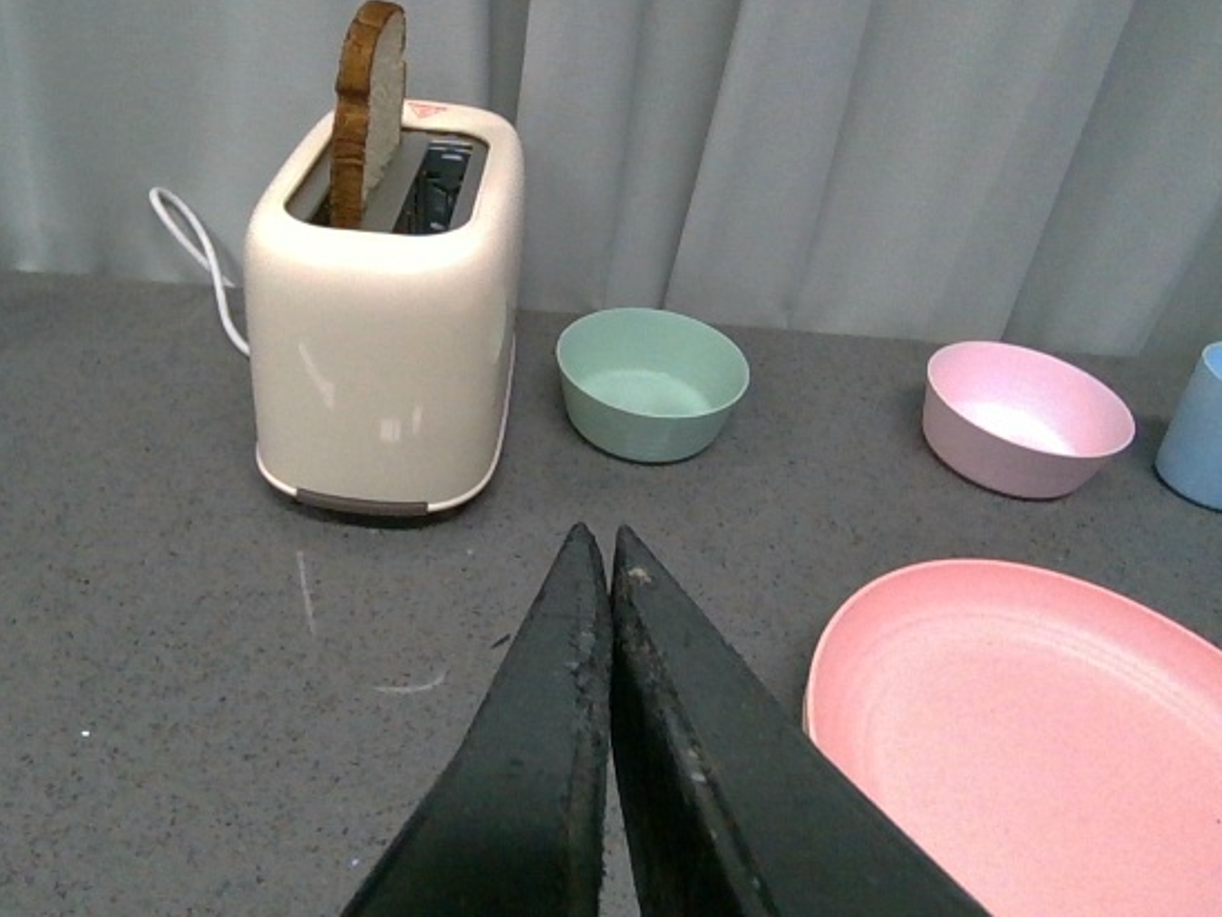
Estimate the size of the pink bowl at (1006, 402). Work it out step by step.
True size: about 11.2 cm
Opposite edges: (926, 391), (1113, 453)
Size in the image = sqrt((1113 - 926)^2 + (453 - 391)^2) = 197 px
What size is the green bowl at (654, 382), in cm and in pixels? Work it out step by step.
True size: about 11.6 cm
Opposite edges: (563, 385), (745, 385)
Size in the image = 745 - 563 = 182 px
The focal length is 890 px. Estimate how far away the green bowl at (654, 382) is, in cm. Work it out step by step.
Distance = focal length * true size / size in the image = 890 * 11.6 / 182 = 56.7 cm
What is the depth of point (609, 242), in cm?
64.7
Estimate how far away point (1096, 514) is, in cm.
52.9
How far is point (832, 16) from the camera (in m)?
0.537
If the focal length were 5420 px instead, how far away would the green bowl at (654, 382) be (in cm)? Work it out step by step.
Distance = focal length * true size / size in the image = 5420 * 11.6 / 182 = 345.5 cm
